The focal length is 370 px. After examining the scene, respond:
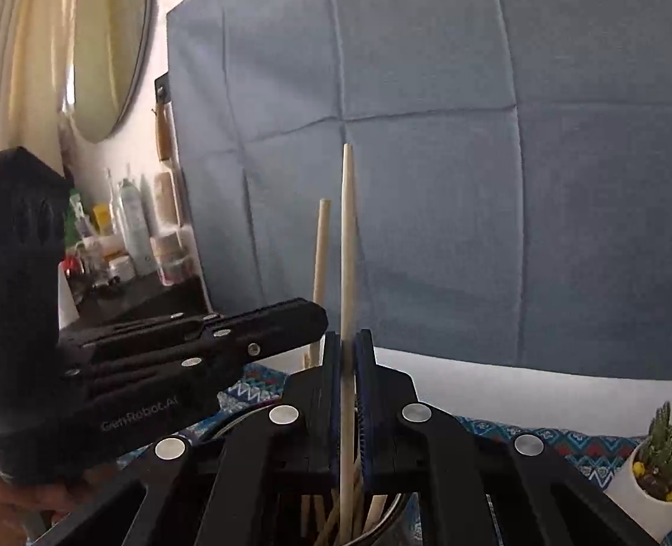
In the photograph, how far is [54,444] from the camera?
0.07 m

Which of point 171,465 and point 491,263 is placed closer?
point 171,465

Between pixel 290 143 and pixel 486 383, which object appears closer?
pixel 486 383

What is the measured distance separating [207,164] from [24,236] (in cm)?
54.0

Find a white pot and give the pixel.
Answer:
(669, 462)

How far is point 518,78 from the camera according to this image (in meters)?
0.29

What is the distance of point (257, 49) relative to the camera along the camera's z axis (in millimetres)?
448

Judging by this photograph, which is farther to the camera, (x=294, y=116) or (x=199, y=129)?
(x=199, y=129)

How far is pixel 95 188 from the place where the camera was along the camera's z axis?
0.88m

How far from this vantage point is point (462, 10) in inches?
11.54

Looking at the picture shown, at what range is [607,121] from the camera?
0.26m

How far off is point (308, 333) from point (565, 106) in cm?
32.0

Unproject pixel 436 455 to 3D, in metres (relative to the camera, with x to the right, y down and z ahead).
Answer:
(0.020, 0.037, 0.066)

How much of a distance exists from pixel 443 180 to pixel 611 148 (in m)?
0.19

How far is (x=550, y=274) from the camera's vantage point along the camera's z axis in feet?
1.13

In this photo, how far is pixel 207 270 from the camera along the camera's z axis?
0.69 metres

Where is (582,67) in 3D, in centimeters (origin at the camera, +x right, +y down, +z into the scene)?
(23.7, -19.3, 25.1)

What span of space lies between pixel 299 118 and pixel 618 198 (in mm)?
392
